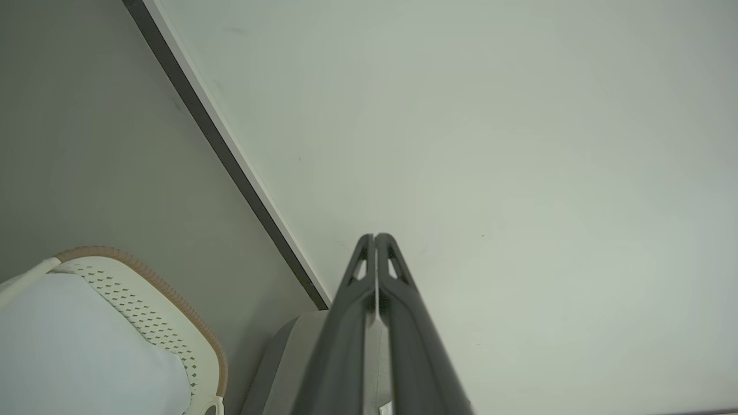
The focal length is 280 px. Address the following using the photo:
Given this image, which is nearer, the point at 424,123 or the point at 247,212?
the point at 424,123

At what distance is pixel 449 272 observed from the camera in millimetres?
870

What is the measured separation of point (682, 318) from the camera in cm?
88.0

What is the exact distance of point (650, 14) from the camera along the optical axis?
17.93 inches

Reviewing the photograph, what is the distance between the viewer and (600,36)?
19.10 inches

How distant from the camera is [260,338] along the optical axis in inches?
28.98

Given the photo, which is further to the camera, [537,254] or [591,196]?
[537,254]

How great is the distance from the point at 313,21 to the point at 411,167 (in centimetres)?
35.9

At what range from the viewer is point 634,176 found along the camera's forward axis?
0.63 m

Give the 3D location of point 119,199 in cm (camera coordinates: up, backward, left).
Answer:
(3.4, -46.4, 42.9)

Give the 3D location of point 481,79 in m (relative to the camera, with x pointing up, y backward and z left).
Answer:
(0.278, -0.551, -0.218)

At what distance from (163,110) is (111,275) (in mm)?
398

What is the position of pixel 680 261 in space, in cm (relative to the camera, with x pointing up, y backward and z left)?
(-11.8, -74.8, -86.7)

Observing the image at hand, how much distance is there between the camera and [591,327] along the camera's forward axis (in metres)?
0.95

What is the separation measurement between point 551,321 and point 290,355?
873mm

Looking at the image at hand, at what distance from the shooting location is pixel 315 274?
936mm

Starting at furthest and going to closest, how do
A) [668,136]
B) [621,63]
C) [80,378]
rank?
[668,136] → [621,63] → [80,378]

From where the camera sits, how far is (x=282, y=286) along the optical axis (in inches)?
34.11

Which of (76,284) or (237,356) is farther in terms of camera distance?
(237,356)

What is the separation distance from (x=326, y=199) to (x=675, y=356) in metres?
1.43

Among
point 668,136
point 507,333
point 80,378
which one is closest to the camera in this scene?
point 80,378

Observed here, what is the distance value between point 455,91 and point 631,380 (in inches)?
56.65

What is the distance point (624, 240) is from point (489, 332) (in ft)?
1.73
